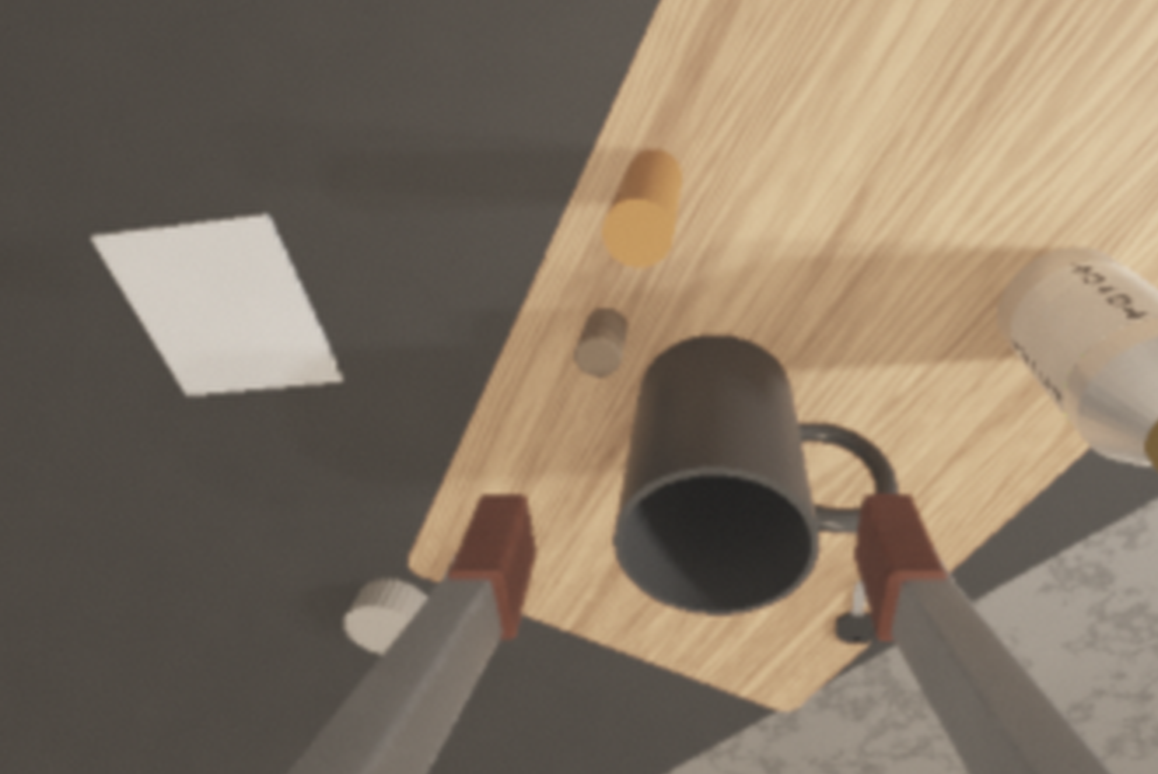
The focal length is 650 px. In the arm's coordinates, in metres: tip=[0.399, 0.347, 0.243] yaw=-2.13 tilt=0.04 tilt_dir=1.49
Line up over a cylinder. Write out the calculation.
Cylinder: pixel (645, 211)
Where the gripper would land: (703, 245)
Error right in the picture ~ -0.016 m
Error up in the picture ~ 0.036 m
Picture right, in the arm's axes = (cos(yaw), sin(yaw)) = (cos(-2.13), sin(-2.13)) = (-0.531, -0.848)
Picture up, in the arm's axes = (-sin(yaw), cos(yaw)) = (0.848, -0.531)
Move = error right * picture right + error up * picture up = -0.016 * (-0.531, -0.848) + 0.036 * (0.848, -0.531) = (0.039, -0.006) m
Goal = tip + move = (0.399, 0.347) + (0.039, -0.006) = (0.438, 0.341) m
Length of the move = sqrt(0.039**2 + (-0.006)**2) = 0.039 m
Lined up to begin with (within 0.02 m)? 0.039 >= 0.02, so no
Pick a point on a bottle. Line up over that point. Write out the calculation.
Bottle: pixel (1138, 372)
Where the gripper would land: (703, 245)
Error right in the picture ~ 0.136 m
Error up in the picture ~ -0.013 m
Picture right, in the arm's axes = (cos(yaw), sin(yaw)) = (cos(-2.13), sin(-2.13)) = (-0.531, -0.848)
Picture up, in the arm's axes = (-sin(yaw), cos(yaw)) = (0.848, -0.531)
Move = error right * picture right + error up * picture up = 0.136 * (-0.531, -0.848) + (-0.013) * (0.848, -0.531) = (-0.083, -0.108) m
Goal = tip + move = (0.399, 0.347) + (-0.083, -0.108) = (0.316, 0.239) m
Length of the move = sqrt((-0.083)**2 + (-0.108)**2) = 0.136 m
Lined up to begin with (within 0.02 m)? 0.136 >= 0.02, so no
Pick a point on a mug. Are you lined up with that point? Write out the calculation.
Mug: pixel (725, 520)
Where the gripper would land: (703, 245)
Error right in the picture ~ 0.010 m
Error up in the picture ~ -0.113 m
Picture right, in the arm's axes = (cos(yaw), sin(yaw)) = (cos(-2.13), sin(-2.13)) = (-0.531, -0.848)
Picture up, in the arm's axes = (-sin(yaw), cos(yaw)) = (0.848, -0.531)
Move = error right * picture right + error up * picture up = 0.010 * (-0.531, -0.848) + (-0.113) * (0.848, -0.531) = (-0.101, 0.052) m
Goal = tip + move = (0.399, 0.347) + (-0.101, 0.052) = (0.298, 0.399) m
Length of the move = sqrt((-0.101)**2 + 0.052**2) = 0.114 m
Lined up (within 0.02 m)? 0.114 >= 0.02, so no
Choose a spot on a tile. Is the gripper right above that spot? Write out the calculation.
Tile: pixel (222, 302)
Where the gripper would land: (703, 245)
Error right in the picture ~ -0.220 m
Error up in the picture ~ -0.026 m
Picture right, in the arm's axes = (cos(yaw), sin(yaw)) = (cos(-2.13), sin(-2.13)) = (-0.531, -0.848)
Picture up, in the arm's axes = (-sin(yaw), cos(yaw)) = (0.848, -0.531)
Move = error right * picture right + error up * picture up = -0.220 * (-0.531, -0.848) + (-0.026) * (0.848, -0.531) = (0.095, 0.200) m
Goal = tip + move = (0.399, 0.347) + (0.095, 0.200) = (0.494, 0.547) m
Length of the move = sqrt(0.095**2 + 0.200**2) = 0.221 m
Lined up (within 0.02 m)? 0.221 >= 0.02, so no
